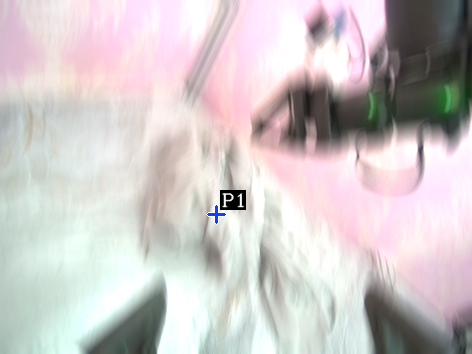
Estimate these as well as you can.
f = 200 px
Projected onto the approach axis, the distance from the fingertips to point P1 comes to 15.5 centimetres.
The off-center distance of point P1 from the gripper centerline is 6.0 centimetres left.
